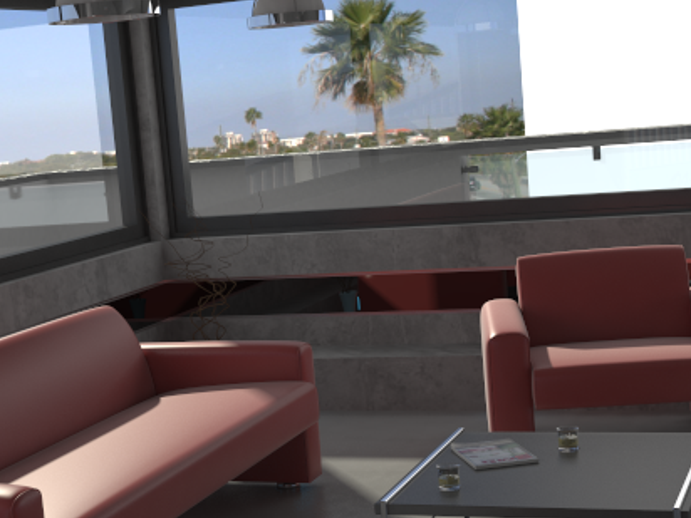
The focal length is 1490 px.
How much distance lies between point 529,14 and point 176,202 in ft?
7.82

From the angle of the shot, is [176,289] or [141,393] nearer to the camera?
[141,393]

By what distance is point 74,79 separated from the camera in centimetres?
834

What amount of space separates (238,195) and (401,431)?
6.67 ft

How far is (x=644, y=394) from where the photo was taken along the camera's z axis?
640 cm

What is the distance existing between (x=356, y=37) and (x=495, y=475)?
406cm

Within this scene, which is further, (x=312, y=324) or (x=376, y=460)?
(x=312, y=324)

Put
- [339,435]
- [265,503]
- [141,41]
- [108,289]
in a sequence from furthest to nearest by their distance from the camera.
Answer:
[141,41]
[108,289]
[339,435]
[265,503]

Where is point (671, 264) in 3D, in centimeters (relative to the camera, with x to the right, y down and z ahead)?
(156, 3, 724)

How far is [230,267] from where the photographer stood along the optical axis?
8840 millimetres

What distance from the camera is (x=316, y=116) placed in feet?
28.7

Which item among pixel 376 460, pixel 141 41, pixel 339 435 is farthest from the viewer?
pixel 141 41

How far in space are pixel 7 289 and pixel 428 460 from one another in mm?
2852

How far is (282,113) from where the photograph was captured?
347 inches

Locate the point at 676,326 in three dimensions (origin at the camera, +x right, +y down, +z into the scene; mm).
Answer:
(1567, 321, 7176)

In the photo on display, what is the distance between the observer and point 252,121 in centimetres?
888

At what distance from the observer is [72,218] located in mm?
8248

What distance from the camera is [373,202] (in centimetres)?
870

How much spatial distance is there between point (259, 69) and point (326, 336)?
1625mm

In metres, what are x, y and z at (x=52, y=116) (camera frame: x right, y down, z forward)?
(-1.60, -0.78, 8.09)

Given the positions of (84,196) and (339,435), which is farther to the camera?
(84,196)

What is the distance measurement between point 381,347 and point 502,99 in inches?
60.8

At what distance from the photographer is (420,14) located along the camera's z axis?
333 inches
